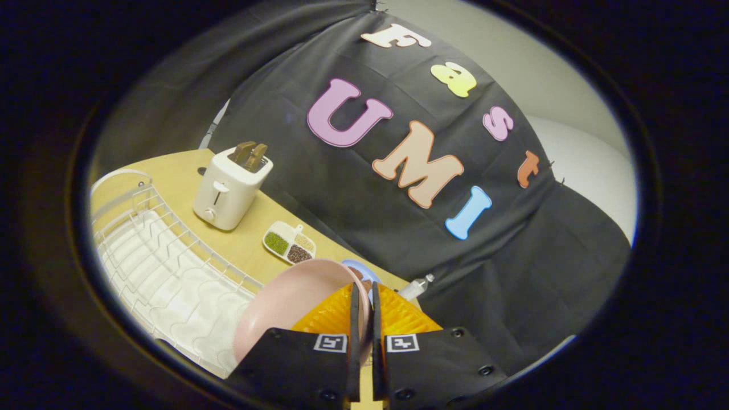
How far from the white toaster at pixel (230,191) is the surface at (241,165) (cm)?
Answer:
10
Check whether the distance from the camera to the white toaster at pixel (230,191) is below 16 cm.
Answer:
No
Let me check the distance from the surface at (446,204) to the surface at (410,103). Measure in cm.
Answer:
54
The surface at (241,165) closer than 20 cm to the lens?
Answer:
No
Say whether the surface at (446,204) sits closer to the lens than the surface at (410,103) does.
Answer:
No
